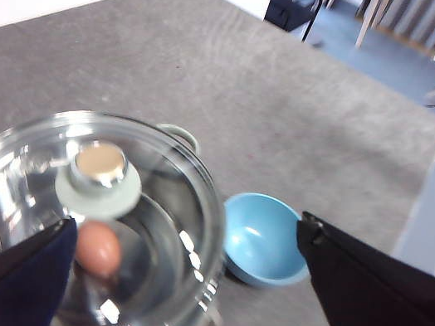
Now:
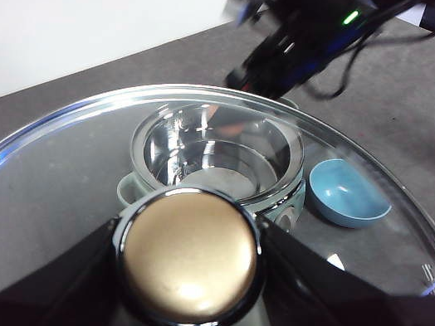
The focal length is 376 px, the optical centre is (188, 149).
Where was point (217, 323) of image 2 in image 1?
moved
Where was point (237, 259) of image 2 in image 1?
moved
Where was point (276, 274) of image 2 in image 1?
on the gripper
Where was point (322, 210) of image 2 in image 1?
[231, 269]
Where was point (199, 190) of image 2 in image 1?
moved
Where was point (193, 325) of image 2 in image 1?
moved
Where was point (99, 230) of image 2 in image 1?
on the gripper
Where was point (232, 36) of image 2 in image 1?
[88, 26]
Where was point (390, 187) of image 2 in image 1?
moved
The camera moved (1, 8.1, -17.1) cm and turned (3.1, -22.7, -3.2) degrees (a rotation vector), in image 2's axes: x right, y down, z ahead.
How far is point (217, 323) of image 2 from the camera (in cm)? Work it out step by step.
In image 1: it moved, so can't triangulate
Depth by eye ≈ 8.9 cm
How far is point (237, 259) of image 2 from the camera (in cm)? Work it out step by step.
In image 1: it moved, so can't triangulate
Depth by eye ≈ 9.8 cm
